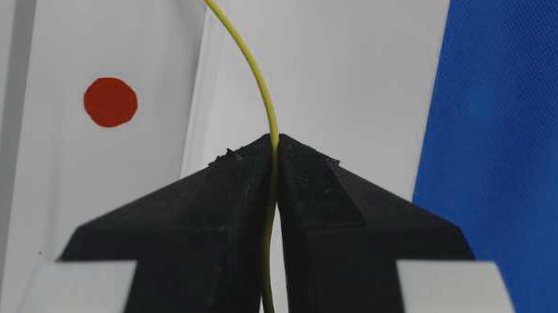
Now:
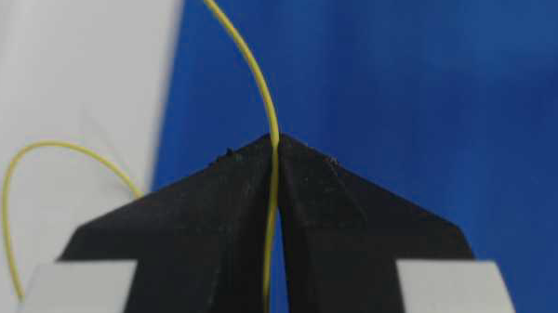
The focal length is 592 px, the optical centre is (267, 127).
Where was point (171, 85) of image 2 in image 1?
hidden
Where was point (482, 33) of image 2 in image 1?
out of view
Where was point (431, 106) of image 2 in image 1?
out of view
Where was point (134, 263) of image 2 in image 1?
on the gripper
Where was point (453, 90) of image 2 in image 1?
out of view
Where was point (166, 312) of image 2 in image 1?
on the gripper
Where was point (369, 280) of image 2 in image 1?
on the gripper
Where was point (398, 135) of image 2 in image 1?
out of view
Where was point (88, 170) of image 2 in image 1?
out of view
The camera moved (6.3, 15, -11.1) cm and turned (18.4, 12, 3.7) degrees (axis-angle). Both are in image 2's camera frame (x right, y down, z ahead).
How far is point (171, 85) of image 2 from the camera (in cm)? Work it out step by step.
Same point in image 1: hidden, so can't triangulate
Depth ≈ 32.2 cm
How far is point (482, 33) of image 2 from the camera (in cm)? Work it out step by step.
Same point in image 1: out of view, so can't triangulate
Depth ≈ 36.9 cm
